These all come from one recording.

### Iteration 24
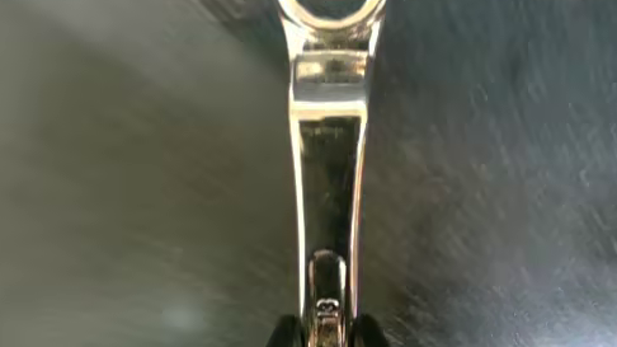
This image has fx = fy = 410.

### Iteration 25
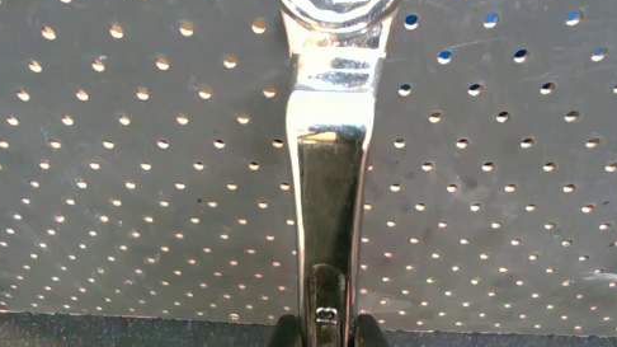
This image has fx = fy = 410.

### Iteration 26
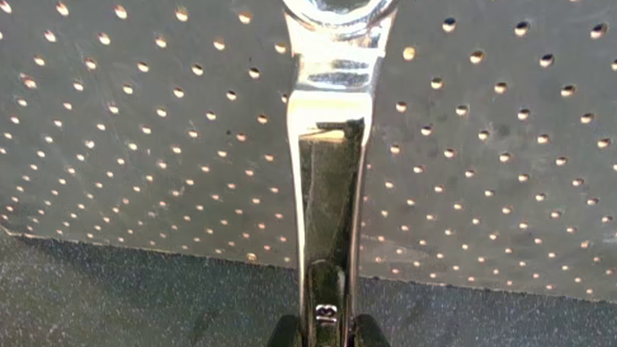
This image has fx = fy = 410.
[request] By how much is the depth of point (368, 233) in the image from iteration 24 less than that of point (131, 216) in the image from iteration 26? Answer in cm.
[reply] 9.4 centimeters
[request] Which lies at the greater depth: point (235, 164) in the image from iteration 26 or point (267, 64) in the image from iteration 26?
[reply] Point (235, 164) in the image from iteration 26
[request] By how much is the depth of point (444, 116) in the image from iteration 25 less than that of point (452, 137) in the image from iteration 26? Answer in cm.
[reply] 2.9 centimeters
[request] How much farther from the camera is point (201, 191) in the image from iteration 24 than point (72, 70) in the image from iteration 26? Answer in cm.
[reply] 3.1 centimeters
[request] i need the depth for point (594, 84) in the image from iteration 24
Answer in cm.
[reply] 17.7 centimeters
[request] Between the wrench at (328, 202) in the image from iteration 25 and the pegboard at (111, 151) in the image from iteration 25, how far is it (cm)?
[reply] 15.0 centimeters
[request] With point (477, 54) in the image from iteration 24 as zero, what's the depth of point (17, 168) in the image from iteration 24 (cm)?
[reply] 8.2 centimeters
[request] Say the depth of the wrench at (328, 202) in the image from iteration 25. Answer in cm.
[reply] 7.4 centimeters
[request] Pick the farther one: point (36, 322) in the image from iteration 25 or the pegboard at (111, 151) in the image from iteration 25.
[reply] Point (36, 322) in the image from iteration 25
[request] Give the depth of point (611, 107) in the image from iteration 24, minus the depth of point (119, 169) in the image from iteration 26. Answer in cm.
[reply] -7.6 centimeters
